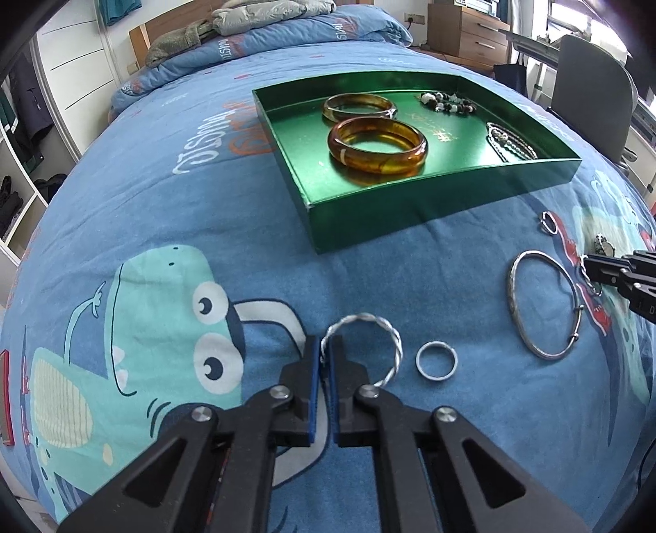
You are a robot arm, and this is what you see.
**how far away is the blue quilt at (205, 213) from the camera in this shot
Use centimeters. No need to be exact.**
approximately 16 centimeters

**What distance separates the spot at pixel (355, 66) from the spot at pixel (361, 206) (centimeters)? No need to be exact.**
approximately 51 centimeters

